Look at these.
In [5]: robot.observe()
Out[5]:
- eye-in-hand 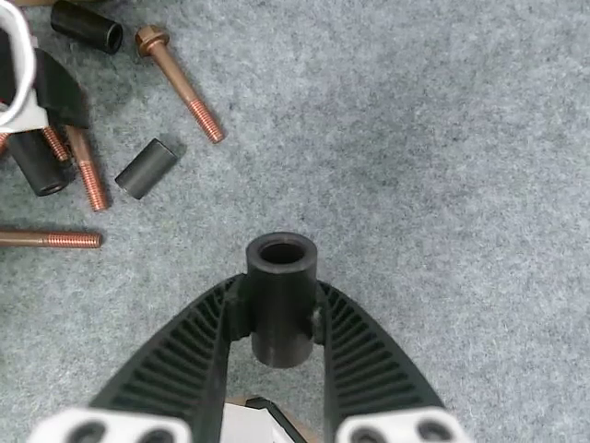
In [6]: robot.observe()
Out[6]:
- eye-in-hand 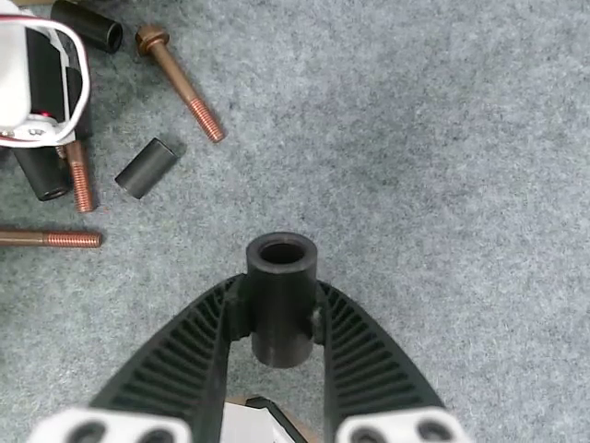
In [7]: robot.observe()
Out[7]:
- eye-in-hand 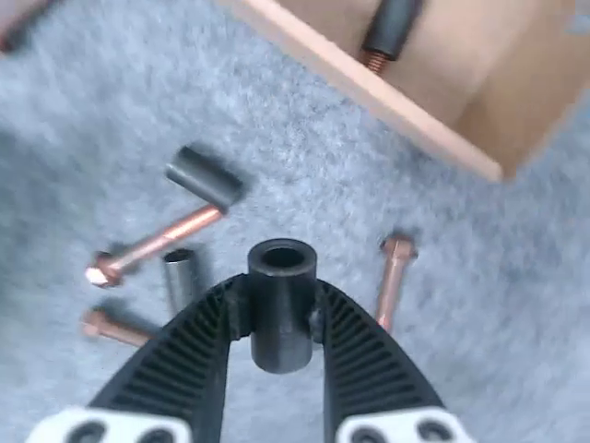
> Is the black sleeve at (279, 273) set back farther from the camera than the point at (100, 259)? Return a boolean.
False
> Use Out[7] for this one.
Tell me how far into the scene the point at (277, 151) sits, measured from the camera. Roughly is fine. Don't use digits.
Two hundred twelve millimetres
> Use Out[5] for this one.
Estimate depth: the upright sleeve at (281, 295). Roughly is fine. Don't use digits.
One hundred sixteen millimetres
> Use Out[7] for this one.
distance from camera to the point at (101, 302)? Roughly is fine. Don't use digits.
Two hundred thirty-three millimetres
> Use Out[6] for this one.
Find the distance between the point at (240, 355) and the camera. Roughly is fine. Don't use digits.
Two hundred fifty-nine millimetres
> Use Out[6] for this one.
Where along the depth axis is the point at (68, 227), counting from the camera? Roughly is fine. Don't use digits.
Two hundred forty-nine millimetres
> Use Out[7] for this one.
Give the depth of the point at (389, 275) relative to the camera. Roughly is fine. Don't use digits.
Two hundred twenty-five millimetres
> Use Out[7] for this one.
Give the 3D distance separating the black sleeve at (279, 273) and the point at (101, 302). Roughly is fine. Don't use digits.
One hundred sixty-two millimetres
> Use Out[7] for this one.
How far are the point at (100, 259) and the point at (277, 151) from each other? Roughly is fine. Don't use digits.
One hundred five millimetres
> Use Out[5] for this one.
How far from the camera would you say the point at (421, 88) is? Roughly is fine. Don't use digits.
Two hundred seventy-two millimetres
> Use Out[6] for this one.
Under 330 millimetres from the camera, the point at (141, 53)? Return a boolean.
True
